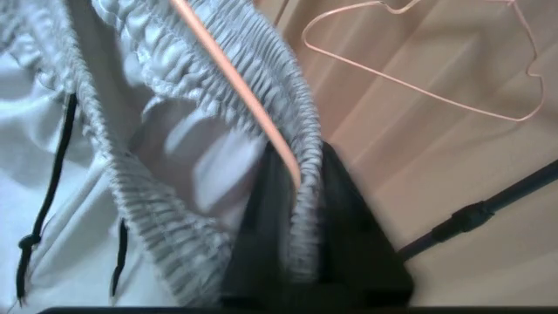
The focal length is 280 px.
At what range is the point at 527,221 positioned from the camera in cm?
57.6

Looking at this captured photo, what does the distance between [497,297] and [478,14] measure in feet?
2.181

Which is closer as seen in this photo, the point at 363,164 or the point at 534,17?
the point at 534,17

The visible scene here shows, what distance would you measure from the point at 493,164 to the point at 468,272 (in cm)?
31.9

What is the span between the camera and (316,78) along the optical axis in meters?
0.711

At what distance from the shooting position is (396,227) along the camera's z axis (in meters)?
0.779

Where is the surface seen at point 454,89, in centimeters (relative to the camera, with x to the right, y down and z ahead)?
(34.4, -13.4, 54.3)

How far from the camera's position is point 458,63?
1.706 ft

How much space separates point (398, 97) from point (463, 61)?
13.5cm

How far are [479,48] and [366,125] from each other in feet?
0.878

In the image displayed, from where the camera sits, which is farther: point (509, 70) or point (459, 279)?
point (459, 279)

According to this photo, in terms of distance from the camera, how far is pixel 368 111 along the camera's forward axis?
2.199 feet

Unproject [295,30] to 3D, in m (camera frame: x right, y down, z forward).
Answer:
(0.044, -0.306, 0.677)

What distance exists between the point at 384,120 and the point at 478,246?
0.373 meters

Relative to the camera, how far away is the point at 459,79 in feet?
1.742

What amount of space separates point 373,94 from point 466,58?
0.187 metres

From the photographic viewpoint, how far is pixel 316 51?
26.54 inches

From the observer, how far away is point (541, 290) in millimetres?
625

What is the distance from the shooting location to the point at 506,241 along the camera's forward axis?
0.621m

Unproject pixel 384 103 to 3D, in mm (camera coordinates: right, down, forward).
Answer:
(242, -124, 638)

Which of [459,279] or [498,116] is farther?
[459,279]
